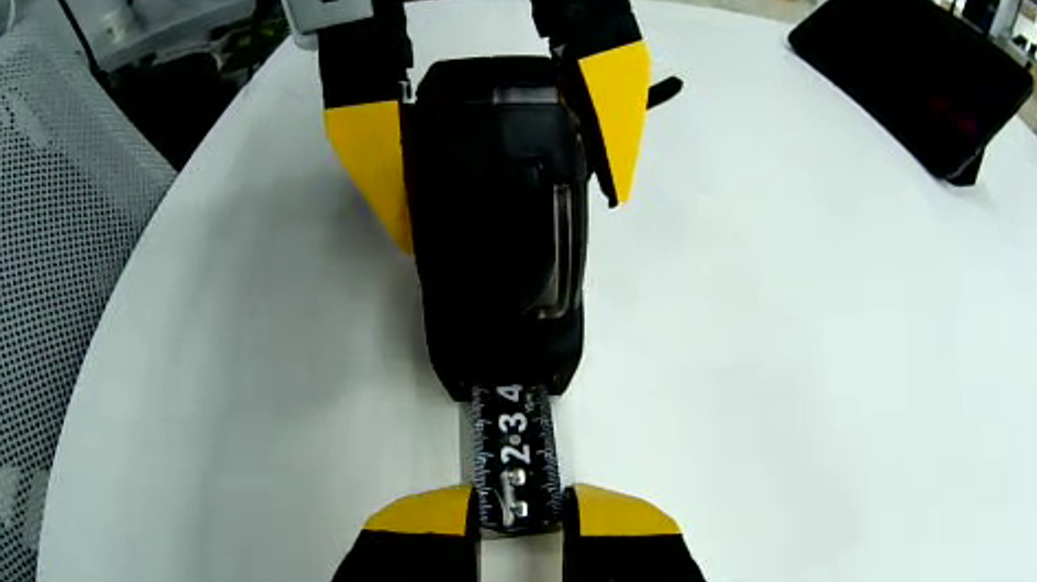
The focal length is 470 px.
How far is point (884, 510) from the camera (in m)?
0.11
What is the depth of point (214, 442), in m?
0.13
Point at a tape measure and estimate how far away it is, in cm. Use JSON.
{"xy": [499, 229], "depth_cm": 11.1}
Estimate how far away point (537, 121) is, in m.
0.11
